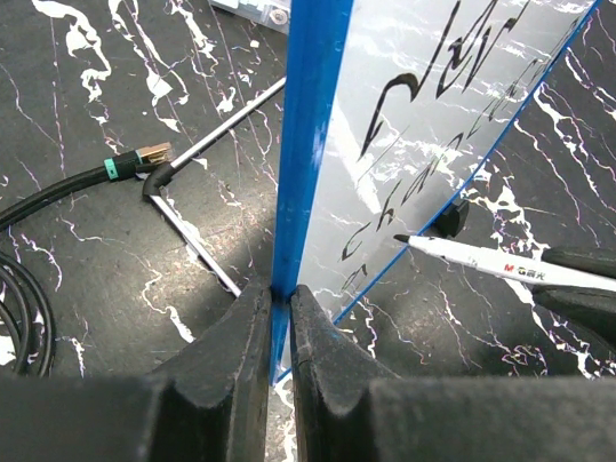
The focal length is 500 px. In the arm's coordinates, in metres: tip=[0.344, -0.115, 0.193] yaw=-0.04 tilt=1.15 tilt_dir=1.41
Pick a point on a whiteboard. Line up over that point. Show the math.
Whiteboard: at (462, 21)
Where the gripper would land: (279, 289)
Gap right in the image ≈ 0.023 m
Gap up in the image ≈ 0.050 m
Image right, in the arm's axes = (cos(yaw), sin(yaw)) = (cos(-0.04), sin(-0.04)) = (0.999, -0.040)
Image up, in the arm's axes = (-sin(yaw), cos(yaw)) = (0.040, 0.999)
Move = gap right · image right + gap up · image up = 0.023 · (0.999, -0.040) + 0.050 · (0.040, 0.999) = (0.025, 0.049) m
Goal = tip + move = (0.344, -0.115) + (0.025, 0.049) = (0.369, -0.066) m
Distance to move = √(0.025² + 0.049²) = 0.055 m
Lined up already (within 0.02 m)? 0.055 ≥ 0.02, so no
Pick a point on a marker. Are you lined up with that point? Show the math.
Marker: at (512, 267)
Where the gripper would land: (279, 289)
Gap right in the image ≈ 0.100 m
Gap up in the image ≈ 0.015 m
Image right, in the arm's axes = (cos(yaw), sin(yaw)) = (cos(-0.04), sin(-0.04)) = (0.999, -0.040)
Image up, in the arm's axes = (-sin(yaw), cos(yaw)) = (0.040, 0.999)
Move = gap right · image right + gap up · image up = 0.100 · (0.999, -0.040) + 0.015 · (0.040, 0.999) = (0.101, 0.011) m
Goal = tip + move = (0.344, -0.115) + (0.101, 0.011) = (0.445, -0.104) m
Distance to move = √(0.101² + 0.011²) = 0.102 m
Lined up (within 0.02 m)? 0.102 ≥ 0.02, so no
